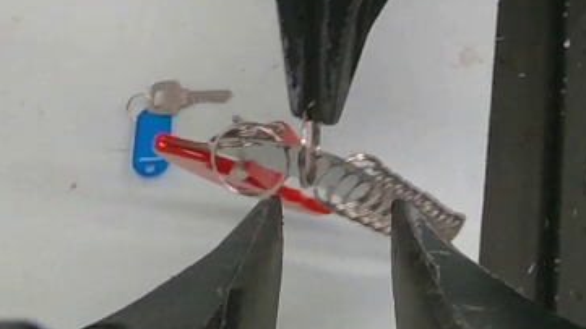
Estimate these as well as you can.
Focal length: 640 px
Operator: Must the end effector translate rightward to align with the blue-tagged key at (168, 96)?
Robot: No
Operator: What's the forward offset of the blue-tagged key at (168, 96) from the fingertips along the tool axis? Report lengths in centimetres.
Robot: Estimated 19.6 centimetres.
